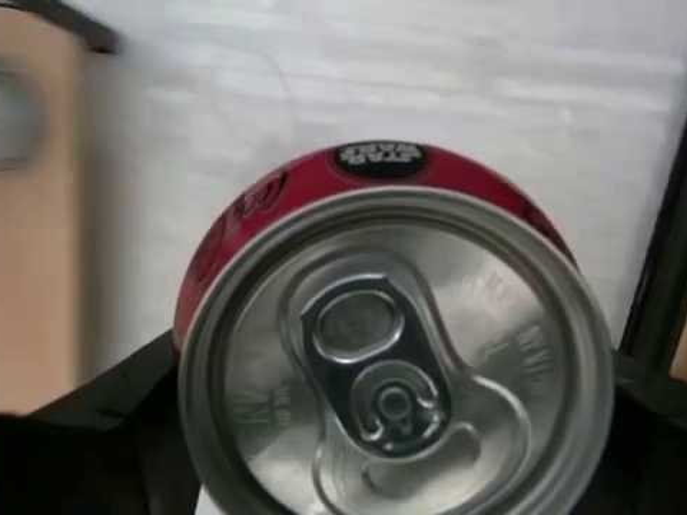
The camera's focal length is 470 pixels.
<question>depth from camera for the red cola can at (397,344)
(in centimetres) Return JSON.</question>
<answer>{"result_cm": 6.5}</answer>
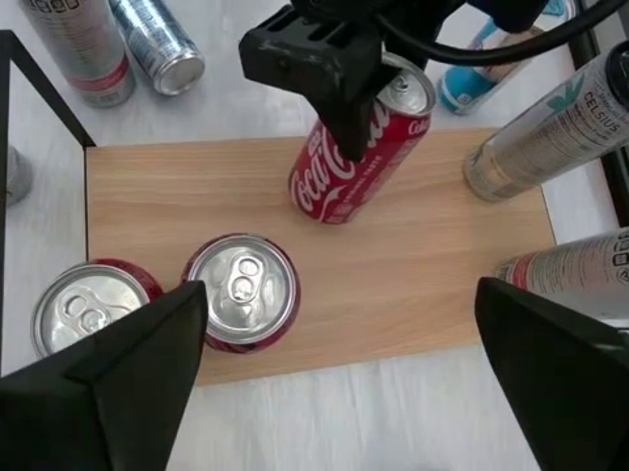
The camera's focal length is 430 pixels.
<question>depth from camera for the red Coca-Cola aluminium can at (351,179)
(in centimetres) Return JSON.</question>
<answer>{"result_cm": 27.6}</answer>
